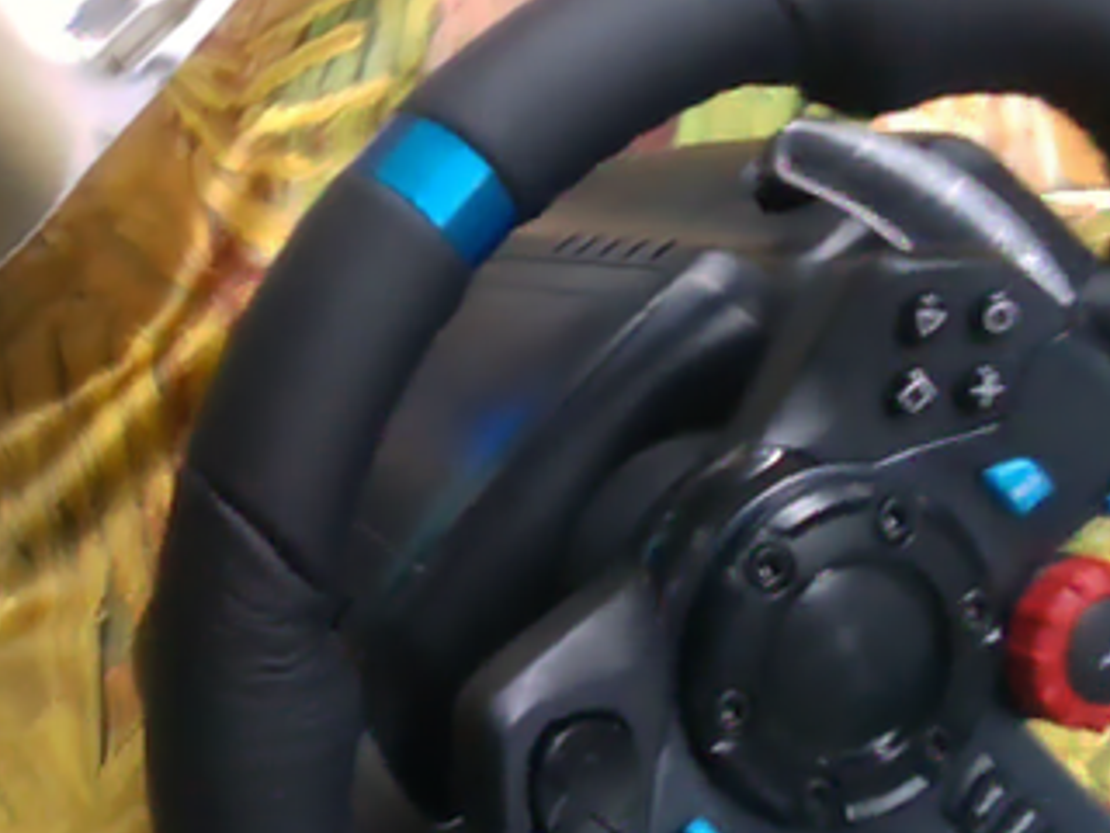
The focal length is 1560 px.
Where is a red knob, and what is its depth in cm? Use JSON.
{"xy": [1087, 643], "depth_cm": 28.9}
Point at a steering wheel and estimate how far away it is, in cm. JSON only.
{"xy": [886, 5], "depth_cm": 25.3}
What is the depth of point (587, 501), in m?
0.31
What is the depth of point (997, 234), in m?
0.30
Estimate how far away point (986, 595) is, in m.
0.29
